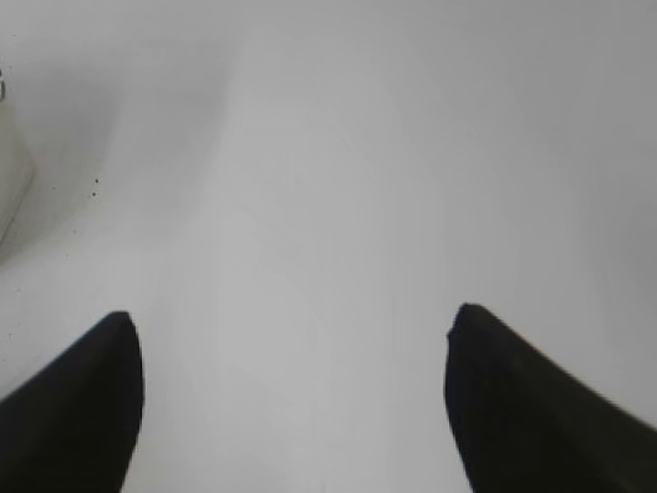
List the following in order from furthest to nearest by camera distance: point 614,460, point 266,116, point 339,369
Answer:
point 266,116 → point 339,369 → point 614,460

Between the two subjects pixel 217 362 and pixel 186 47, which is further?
pixel 186 47

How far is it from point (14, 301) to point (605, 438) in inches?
14.67

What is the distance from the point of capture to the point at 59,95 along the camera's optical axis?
462 millimetres

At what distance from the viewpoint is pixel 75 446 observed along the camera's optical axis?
0.088 meters

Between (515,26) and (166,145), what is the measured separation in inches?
11.80

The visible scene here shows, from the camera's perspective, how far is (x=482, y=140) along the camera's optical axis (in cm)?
44.4

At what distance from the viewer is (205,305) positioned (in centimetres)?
37.3

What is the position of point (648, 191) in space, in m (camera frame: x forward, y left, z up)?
(0.422, -0.215, 0.038)

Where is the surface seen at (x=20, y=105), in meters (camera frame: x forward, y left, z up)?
(0.457, 0.235, 0.108)

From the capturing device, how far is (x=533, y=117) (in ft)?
1.493

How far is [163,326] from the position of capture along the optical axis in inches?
14.38

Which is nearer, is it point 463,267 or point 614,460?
point 614,460

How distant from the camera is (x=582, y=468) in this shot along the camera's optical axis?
0.237 ft

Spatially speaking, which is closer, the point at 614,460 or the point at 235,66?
the point at 614,460

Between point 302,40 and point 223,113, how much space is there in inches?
3.94

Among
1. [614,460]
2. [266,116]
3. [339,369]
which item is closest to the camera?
[614,460]

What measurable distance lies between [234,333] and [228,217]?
0.084 m

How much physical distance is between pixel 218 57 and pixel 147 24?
0.075 meters

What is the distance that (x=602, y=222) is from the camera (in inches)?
16.09

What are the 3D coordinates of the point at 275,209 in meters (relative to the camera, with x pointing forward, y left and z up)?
(0.411, 0.036, 0.025)

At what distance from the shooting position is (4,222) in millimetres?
388
